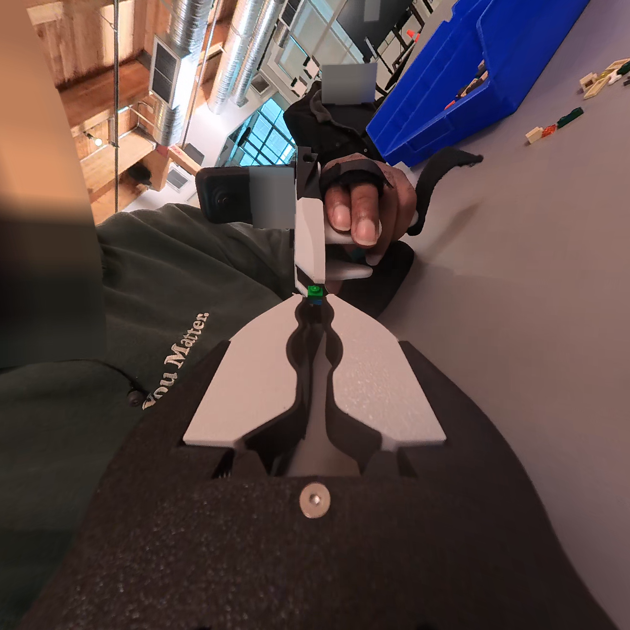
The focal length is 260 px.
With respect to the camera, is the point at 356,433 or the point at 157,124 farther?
the point at 157,124

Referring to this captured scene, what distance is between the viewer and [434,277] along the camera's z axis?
25.3cm

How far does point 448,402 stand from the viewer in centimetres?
7.3

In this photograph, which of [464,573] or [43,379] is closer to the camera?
[464,573]

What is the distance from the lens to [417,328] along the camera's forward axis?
0.760 ft

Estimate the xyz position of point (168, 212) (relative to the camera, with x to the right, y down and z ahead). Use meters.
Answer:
(-0.200, -0.141, 0.362)

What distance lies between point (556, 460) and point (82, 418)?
30.0 centimetres

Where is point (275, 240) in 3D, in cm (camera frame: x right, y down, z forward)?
(-6.6, -12.3, 43.9)

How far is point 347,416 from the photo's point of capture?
0.069 meters

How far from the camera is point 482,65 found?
1.506ft

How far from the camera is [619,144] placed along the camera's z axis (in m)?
0.181

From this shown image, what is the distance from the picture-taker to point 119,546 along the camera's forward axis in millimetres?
44

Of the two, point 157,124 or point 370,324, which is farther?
point 157,124

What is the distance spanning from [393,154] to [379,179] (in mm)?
347

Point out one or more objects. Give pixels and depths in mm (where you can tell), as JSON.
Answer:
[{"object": "green brick", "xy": [314, 291], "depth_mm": 137}, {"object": "blue bin", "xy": [477, 85]}]

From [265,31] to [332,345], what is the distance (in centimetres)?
717.2

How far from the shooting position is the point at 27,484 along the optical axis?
0.173 metres

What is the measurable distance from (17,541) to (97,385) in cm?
9.8
